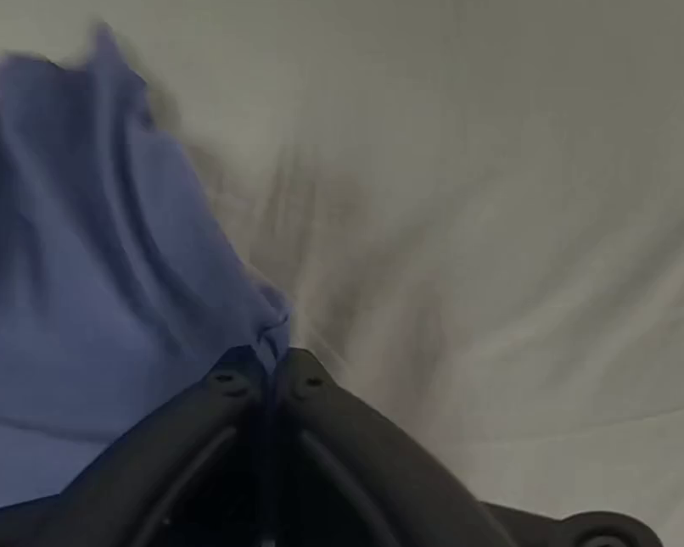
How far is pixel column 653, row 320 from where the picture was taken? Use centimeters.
24.8 cm
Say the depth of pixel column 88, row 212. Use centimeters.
18.1 cm
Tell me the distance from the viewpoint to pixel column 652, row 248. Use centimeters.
26.4 cm
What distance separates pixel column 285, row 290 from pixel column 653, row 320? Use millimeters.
209 mm
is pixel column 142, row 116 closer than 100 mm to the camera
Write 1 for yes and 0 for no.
0
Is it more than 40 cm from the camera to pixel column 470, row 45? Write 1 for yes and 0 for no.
0
